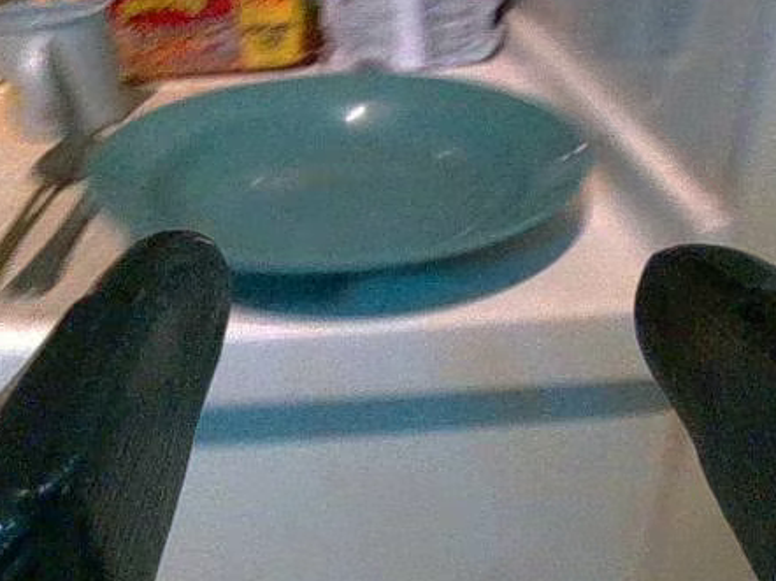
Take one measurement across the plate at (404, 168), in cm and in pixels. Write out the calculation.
Real span ≈ 21.6 cm
Edge pixels: (90, 188), (588, 157)
Span in pixels = √((588 - 90)² + (188 - 157)²) = 499 px
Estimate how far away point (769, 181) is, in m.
0.247
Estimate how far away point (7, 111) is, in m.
0.524
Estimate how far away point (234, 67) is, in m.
0.578
